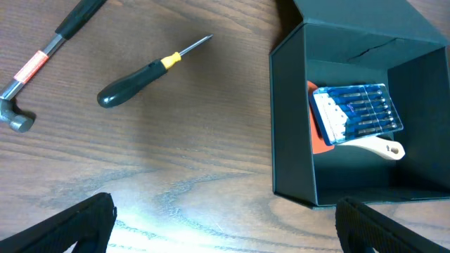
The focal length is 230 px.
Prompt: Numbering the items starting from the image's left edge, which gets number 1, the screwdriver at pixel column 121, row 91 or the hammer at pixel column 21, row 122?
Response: the hammer

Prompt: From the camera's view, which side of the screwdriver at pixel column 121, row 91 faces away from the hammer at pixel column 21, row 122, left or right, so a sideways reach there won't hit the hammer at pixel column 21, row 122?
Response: right

